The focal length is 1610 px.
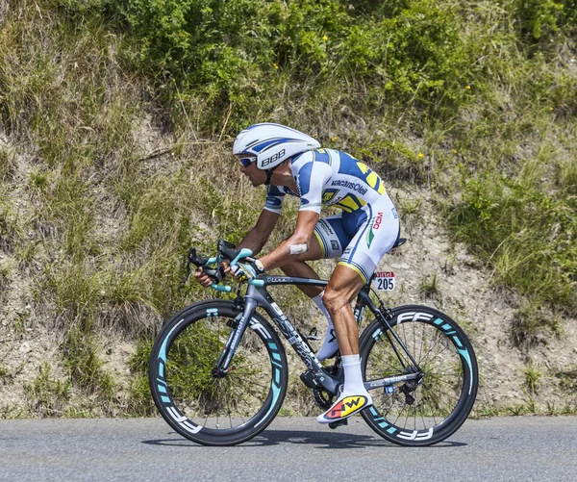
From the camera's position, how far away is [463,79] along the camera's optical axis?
64.6ft

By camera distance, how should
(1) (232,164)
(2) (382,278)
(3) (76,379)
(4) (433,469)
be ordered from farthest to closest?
1. (1) (232,164)
2. (3) (76,379)
3. (2) (382,278)
4. (4) (433,469)

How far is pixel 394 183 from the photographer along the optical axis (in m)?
18.1

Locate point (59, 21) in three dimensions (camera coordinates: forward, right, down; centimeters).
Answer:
(1737, -248, -237)

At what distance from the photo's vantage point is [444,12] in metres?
19.6

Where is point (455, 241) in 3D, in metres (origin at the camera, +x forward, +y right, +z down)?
(17.27, 1.79, 0.00)

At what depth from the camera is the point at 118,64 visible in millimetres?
17328

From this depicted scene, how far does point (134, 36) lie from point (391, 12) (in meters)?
3.94

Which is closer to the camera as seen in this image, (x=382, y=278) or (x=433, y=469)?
(x=433, y=469)

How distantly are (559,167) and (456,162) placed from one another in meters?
1.24

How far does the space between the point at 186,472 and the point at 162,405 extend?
154cm

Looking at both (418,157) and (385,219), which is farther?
(418,157)

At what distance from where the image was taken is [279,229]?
16422 millimetres

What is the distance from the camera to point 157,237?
1539 centimetres

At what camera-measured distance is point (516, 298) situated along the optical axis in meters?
16.4

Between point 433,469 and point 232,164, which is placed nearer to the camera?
point 433,469

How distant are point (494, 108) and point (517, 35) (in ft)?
6.38

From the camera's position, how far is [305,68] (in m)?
18.6

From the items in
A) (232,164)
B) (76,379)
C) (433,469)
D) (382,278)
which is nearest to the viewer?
(433,469)

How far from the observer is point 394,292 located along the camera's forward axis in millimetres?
16219

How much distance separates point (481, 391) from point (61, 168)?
15.1 feet

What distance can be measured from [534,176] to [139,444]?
9.15 m

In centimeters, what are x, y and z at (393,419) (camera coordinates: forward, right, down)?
(1177, 77, 131)
